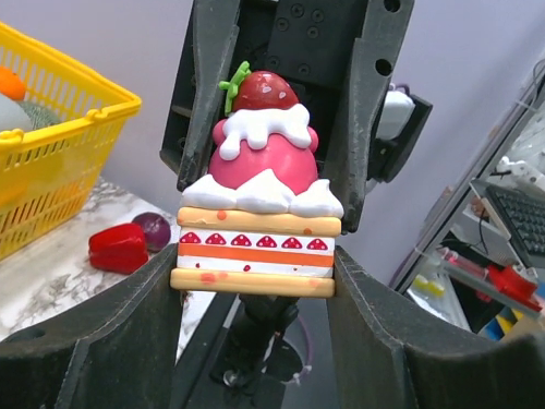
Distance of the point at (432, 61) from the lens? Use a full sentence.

The distance between the lens and the point at (432, 61) is 76.4 centimeters.

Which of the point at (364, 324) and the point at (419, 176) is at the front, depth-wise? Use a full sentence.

Between the point at (364, 324) and the point at (419, 176), the lens is nearest to the point at (364, 324).

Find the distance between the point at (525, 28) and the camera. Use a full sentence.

In this image, the depth of the point at (525, 28) is roughly 72.0 centimeters.

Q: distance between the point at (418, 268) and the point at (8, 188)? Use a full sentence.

The direct distance between the point at (418, 268) and the point at (8, 188) works out to 74.1 centimeters.

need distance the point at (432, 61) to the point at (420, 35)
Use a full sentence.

A string stretched from the point at (432, 61) to the point at (420, 35) would measure 5.1 centimeters.

